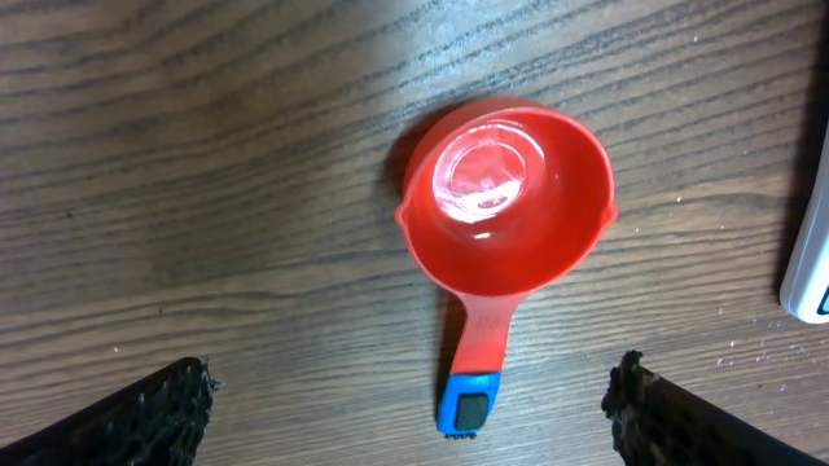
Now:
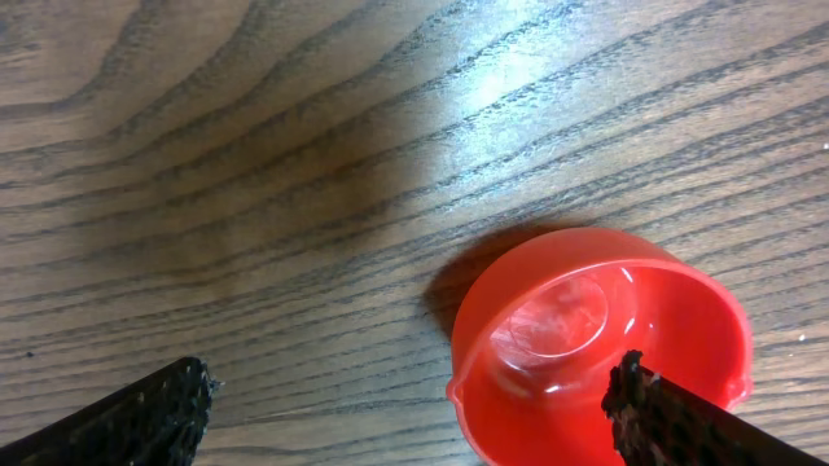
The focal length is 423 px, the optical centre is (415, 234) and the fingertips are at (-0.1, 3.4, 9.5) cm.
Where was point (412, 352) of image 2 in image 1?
[375, 211]
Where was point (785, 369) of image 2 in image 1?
[667, 225]
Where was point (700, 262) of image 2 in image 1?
[599, 135]
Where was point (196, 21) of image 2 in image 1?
out of view
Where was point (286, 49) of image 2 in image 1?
out of view
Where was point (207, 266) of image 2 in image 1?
[208, 138]
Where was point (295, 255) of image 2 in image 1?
[279, 129]
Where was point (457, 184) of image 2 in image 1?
[406, 69]
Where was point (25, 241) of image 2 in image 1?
[58, 118]
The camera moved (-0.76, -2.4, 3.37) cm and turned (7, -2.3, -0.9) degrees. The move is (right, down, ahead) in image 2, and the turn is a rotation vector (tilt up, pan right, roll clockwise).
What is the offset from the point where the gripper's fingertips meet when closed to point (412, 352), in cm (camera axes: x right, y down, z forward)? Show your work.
In image 1: (375, 211)
Lens distortion: small
Corrected for the turn = (375, 211) rotated by (-7, 2.3, 0.9) degrees = (392, 262)
Shift in y = 262 - 352 = -90 px
Pixels from centre = 262 - 234 = 28 px
Depth = (focal length * move down - pixels from centre * move ahead) / shift = (423 * (-2.4) - 28 * 3.37) / (-90) = (-1015.2 - 94.36) / (-90) = -1109.56 / (-90) = 12.3 cm
Right of the camera = (x - centre x) * depth / focal length = (412 - 415) * 12.3 / 423 = -0.1 cm
Down from the camera = (y - centre y) * depth / focal length = (352 - 234) * 12.3 / 423 = 3.4 cm
From the fingertips = (right, down, depth) - fingertips = (-0.1, 3.4, 12.3) - (-0.1, 3.4, 9.5) = (0.0, 0.0, 2.8) cm
Between the fingers? no
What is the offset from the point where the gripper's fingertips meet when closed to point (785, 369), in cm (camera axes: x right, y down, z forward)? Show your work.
In image 1: (667, 225)
Lens distortion: small
Corrected for the turn = (667, 225) rotated by (-7, 2.3, 0.9) degrees = (692, 281)
Shift in x = 692 - 785 = -93 px
Pixels from centre = 692 - 415 = 277 px
Depth = (focal length * move right - pixels from centre * move ahead) / shift = (423 * (-0.76) - 277 * 3.37) / (-93) = (-321.48 - 933.49) / (-93) = -1254.97 / (-93) = 13.5 cm
Right of the camera: about 12.0 cm
Down from the camera: about 4.4 cm
From the fingertips = (right, down, depth) - fingertips = (12.0, 4.4, 13.5) - (-0.1, 3.4, 9.5) = (12.1, 1.0, 4.0) cm
Between the fingers? no
